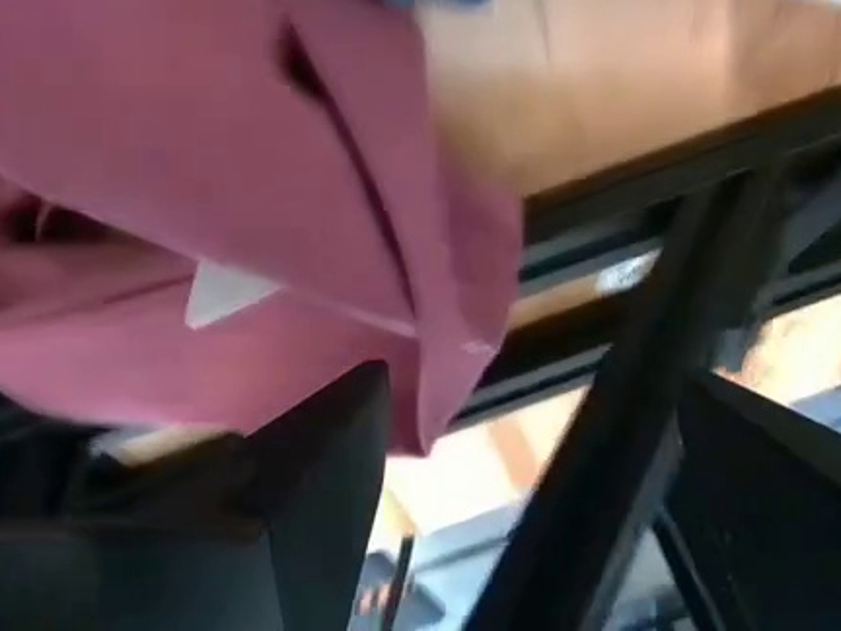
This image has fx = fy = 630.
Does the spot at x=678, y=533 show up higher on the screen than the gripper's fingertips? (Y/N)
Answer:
N.
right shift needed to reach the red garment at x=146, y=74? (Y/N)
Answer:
N.
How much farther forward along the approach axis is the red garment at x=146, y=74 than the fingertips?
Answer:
2.6 centimetres.
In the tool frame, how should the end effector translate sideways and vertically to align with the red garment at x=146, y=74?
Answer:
Left: 7.2 centimetres; up: 5.1 centimetres.
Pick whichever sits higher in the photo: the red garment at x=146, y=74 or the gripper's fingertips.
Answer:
The red garment at x=146, y=74.
